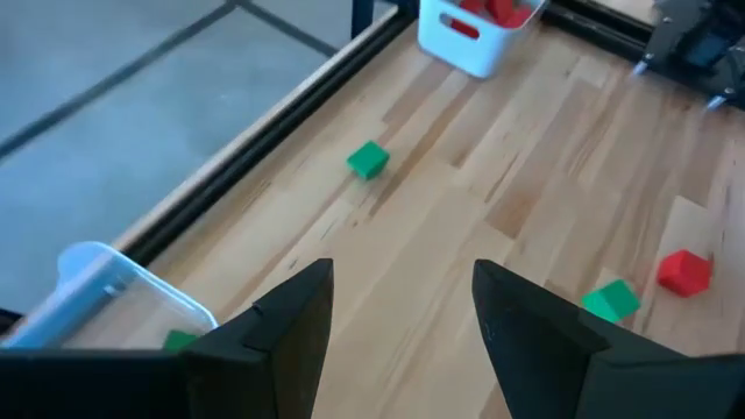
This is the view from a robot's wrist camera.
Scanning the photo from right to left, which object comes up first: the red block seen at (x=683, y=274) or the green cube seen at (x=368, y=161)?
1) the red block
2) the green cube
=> 1
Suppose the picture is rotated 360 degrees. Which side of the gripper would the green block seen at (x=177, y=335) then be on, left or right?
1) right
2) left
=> 2
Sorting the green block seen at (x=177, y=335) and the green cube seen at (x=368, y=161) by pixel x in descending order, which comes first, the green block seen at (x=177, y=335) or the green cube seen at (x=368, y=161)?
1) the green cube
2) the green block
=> 1
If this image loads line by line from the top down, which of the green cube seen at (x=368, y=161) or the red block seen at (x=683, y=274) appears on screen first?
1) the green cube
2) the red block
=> 1
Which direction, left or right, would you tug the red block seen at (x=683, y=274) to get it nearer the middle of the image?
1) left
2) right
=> 1
